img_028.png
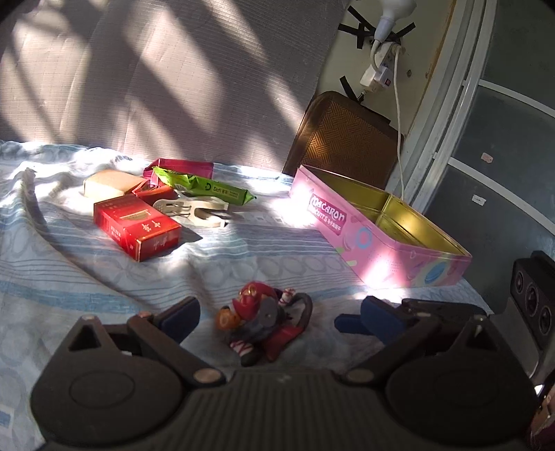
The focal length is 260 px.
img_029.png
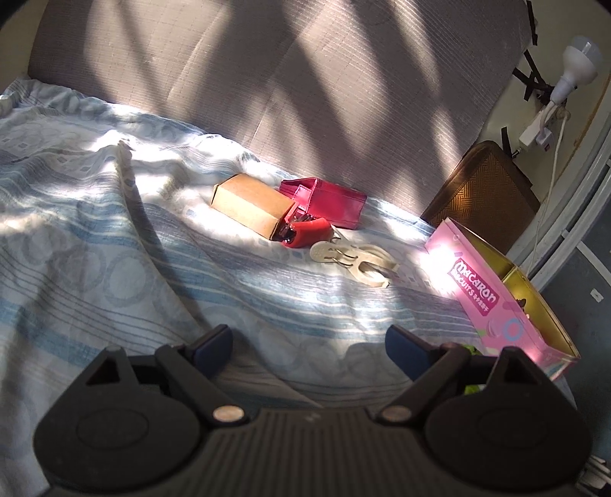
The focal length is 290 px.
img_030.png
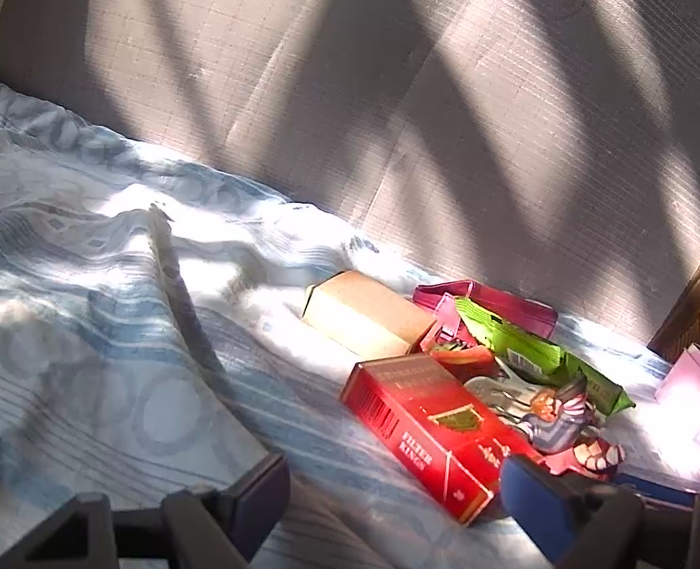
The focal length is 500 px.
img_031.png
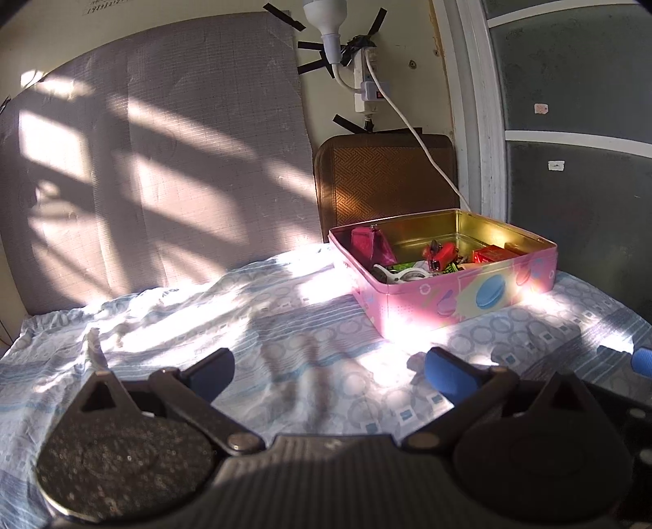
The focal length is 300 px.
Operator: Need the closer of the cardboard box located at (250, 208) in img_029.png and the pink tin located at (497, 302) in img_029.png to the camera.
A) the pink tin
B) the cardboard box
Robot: B) the cardboard box
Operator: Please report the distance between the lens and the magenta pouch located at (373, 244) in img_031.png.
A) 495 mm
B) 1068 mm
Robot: A) 495 mm
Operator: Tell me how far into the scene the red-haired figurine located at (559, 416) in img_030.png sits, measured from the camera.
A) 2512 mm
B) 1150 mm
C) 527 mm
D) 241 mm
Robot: D) 241 mm
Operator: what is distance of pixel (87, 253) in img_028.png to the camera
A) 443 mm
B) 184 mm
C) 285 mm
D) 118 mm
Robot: B) 184 mm
